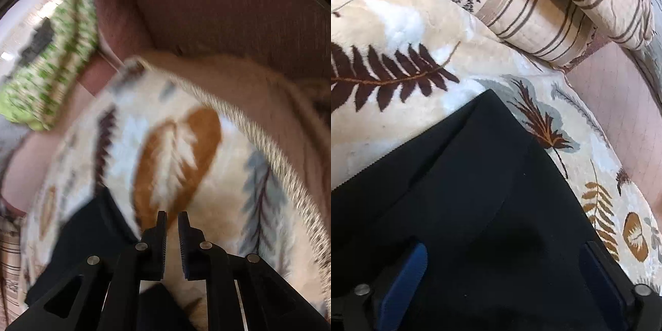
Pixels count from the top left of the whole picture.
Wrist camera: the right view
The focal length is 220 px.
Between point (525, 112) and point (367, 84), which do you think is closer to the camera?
point (367, 84)

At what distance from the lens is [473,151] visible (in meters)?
0.17

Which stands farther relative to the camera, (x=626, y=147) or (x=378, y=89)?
(x=626, y=147)

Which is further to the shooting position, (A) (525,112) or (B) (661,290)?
(B) (661,290)

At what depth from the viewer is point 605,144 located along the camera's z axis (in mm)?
438

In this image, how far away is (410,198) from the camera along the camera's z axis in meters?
0.12

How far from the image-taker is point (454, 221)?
0.435 ft

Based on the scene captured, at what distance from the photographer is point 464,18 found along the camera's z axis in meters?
0.20

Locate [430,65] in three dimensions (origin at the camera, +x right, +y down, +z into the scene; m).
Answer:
(-0.060, -0.091, 0.180)

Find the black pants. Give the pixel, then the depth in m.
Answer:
[450,208], 0.134 m

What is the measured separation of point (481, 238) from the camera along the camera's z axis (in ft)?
0.47

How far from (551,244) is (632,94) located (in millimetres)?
485

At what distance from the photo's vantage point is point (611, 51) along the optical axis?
0.45 meters

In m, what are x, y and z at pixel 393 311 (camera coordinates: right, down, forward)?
(-0.039, 0.053, 0.063)

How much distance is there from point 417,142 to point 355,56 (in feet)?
0.25

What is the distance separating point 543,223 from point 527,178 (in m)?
0.04

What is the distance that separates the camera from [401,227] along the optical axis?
0.11 m

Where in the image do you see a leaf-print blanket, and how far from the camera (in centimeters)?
[334,121], 10.7 centimeters

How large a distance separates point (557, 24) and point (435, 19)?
20.6 centimetres
